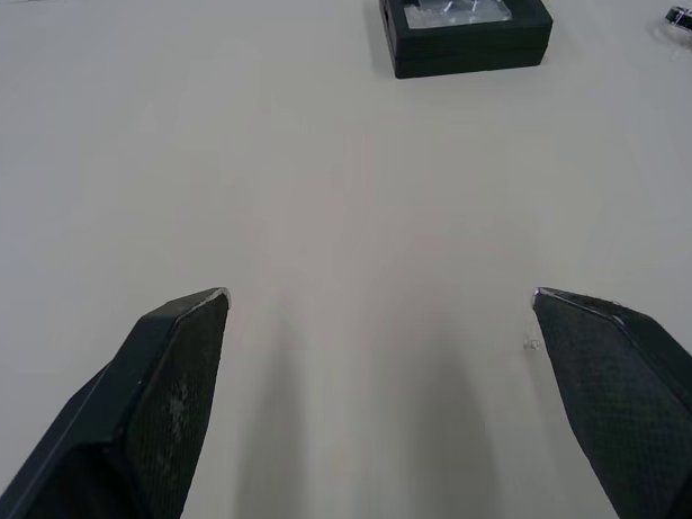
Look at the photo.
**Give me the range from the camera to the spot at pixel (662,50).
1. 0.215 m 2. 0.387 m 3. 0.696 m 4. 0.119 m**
1

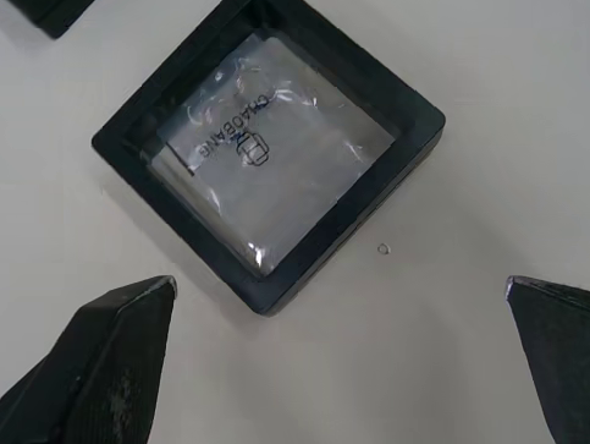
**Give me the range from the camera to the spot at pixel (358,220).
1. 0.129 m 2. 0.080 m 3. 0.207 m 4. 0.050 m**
1

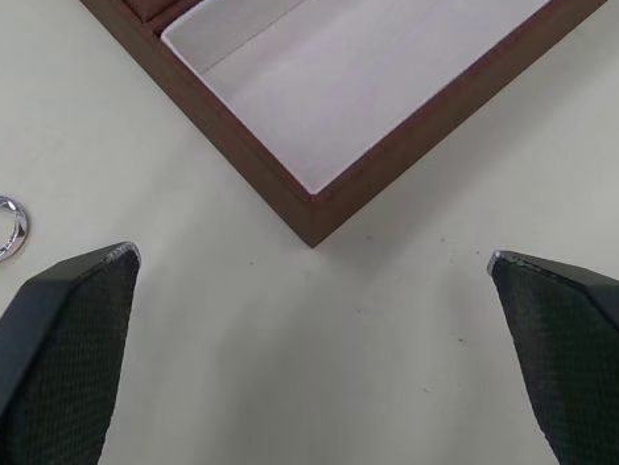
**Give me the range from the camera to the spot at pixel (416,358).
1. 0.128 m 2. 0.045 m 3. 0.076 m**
1

